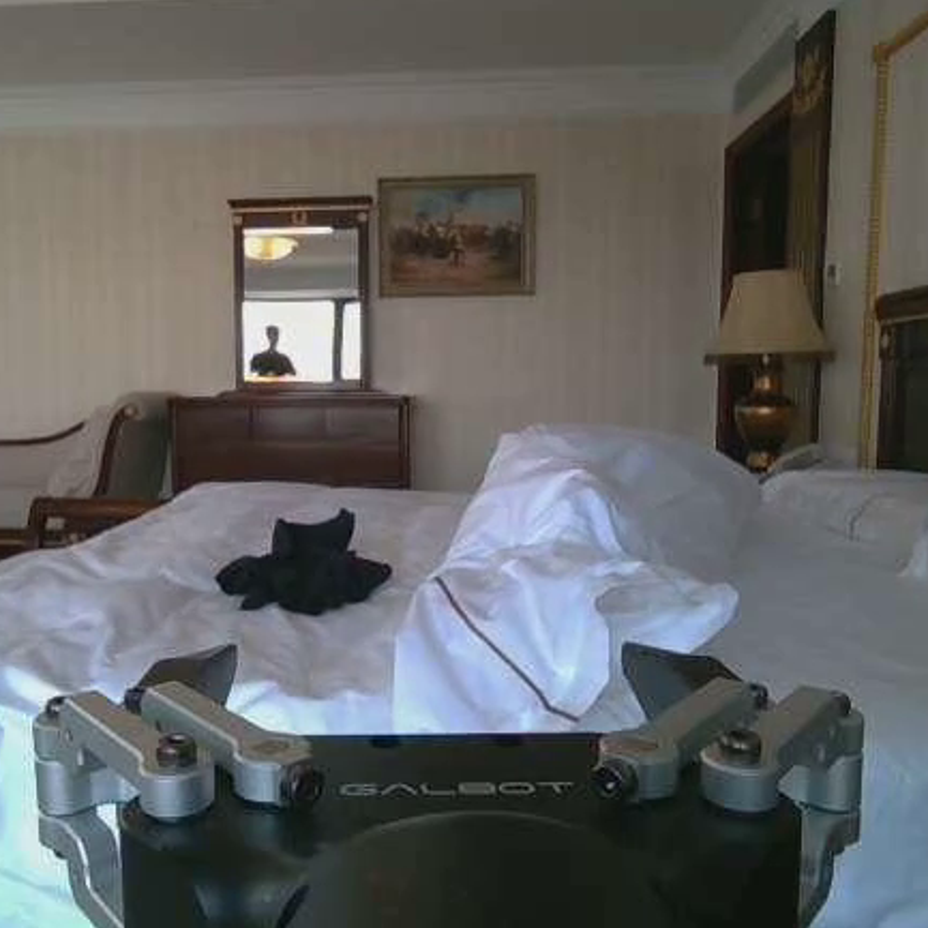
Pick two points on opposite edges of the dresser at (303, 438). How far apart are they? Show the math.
Physical span ≈ 111.9 cm
Edges: (172, 440), (408, 438)
Span in pixels = √((408 − 172)² + (440 − 438)²) = 236 px
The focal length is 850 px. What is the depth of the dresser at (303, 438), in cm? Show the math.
Depth = focal length × physical span ÷ span in pixels = 850 × 111.9 ÷ 236 = 403.0 cm
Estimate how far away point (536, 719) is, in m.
0.720
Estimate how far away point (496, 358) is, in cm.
434.7
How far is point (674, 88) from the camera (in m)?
4.156
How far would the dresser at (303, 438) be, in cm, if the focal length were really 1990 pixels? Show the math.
Depth = focal length × physical span ÷ span in pixels = 1990 × 111.9 ÷ 236 = 943.6 cm
